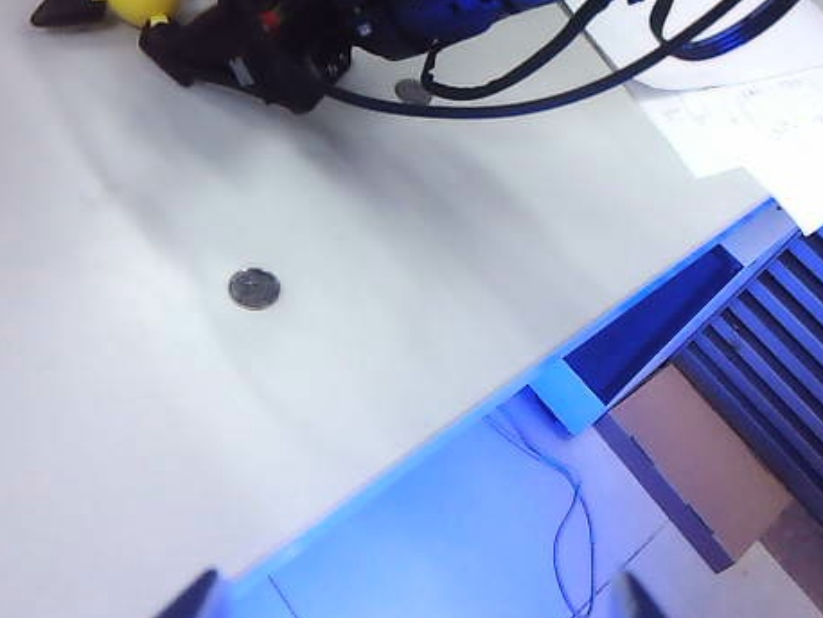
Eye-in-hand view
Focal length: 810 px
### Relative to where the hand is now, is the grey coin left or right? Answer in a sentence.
I'd say left.

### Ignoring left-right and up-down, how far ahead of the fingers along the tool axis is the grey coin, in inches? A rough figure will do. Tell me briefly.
Still 8in.

